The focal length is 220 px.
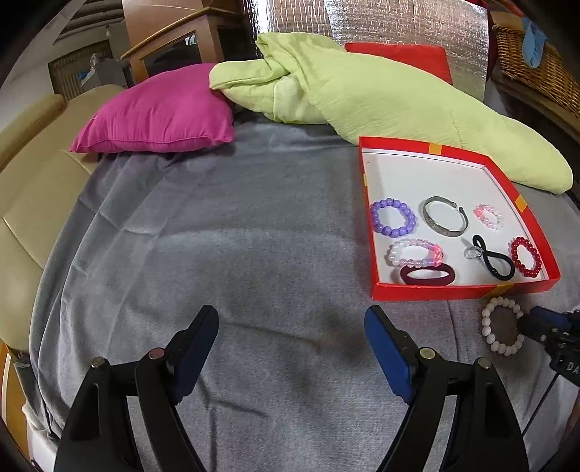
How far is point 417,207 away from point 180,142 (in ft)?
1.34

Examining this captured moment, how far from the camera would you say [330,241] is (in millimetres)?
224

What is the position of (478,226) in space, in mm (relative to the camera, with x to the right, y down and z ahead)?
(231, -28, 199)

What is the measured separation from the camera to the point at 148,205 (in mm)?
343

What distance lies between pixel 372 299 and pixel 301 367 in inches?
3.27

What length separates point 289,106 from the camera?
1.058 feet

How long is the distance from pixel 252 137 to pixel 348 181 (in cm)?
23.4

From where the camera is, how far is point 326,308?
180 millimetres

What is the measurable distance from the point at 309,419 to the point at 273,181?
29.4cm

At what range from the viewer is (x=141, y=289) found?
22.1cm

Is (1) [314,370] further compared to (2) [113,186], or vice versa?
(2) [113,186]

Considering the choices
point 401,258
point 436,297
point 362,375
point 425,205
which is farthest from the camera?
point 425,205

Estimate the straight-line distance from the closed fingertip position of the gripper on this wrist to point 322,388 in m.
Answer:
0.07

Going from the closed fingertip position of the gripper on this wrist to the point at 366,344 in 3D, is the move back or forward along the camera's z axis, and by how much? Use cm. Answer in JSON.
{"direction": "forward", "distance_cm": 2.4}

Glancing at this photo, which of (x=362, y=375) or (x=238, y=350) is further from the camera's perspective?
(x=238, y=350)

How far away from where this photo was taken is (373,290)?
17.1 cm

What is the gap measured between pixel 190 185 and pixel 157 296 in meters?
0.22

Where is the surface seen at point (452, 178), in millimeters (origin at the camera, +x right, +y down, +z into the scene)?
(246, -107, 259)

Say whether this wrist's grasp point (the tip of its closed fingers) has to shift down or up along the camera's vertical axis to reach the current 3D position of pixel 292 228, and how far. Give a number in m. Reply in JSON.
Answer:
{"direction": "up", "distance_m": 0.057}

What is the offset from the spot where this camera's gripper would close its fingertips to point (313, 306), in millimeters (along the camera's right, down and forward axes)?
(20, 13, 53)

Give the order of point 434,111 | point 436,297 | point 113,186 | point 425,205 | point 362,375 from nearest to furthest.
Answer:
point 362,375
point 436,297
point 425,205
point 434,111
point 113,186

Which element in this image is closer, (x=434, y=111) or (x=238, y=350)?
(x=238, y=350)

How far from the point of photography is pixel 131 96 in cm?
29.2

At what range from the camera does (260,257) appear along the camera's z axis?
224mm

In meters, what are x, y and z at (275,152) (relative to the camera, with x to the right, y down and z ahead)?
(-0.026, -0.182, 0.391)

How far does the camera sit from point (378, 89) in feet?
0.85

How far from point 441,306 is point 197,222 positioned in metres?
0.29
